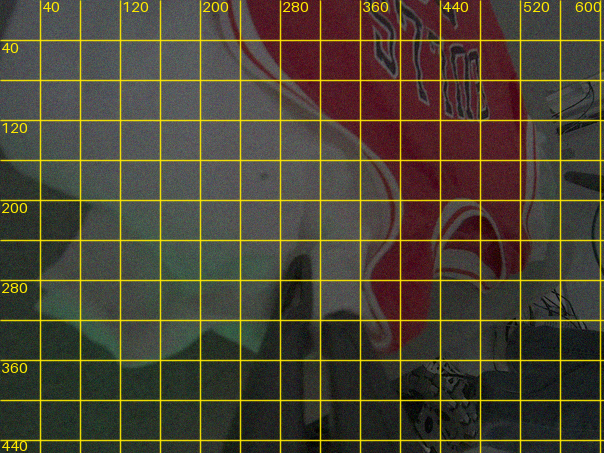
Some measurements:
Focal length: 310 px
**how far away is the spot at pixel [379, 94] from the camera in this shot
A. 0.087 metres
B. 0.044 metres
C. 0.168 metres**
C. 0.168 metres

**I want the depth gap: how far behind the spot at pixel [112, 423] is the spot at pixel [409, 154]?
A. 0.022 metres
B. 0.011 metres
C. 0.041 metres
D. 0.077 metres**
D. 0.077 metres

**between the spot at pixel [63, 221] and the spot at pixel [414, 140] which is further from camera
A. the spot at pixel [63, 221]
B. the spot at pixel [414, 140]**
B. the spot at pixel [414, 140]

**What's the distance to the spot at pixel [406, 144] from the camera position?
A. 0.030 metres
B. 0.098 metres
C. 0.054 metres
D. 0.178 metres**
D. 0.178 metres

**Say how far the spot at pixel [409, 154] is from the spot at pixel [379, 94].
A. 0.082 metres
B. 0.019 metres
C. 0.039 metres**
C. 0.039 metres

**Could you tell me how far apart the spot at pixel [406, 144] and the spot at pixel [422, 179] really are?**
0.023 metres.

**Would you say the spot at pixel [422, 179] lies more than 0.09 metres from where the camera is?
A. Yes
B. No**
A. Yes

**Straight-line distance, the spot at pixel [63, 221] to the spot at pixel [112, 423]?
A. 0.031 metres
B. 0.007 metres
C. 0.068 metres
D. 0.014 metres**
C. 0.068 metres

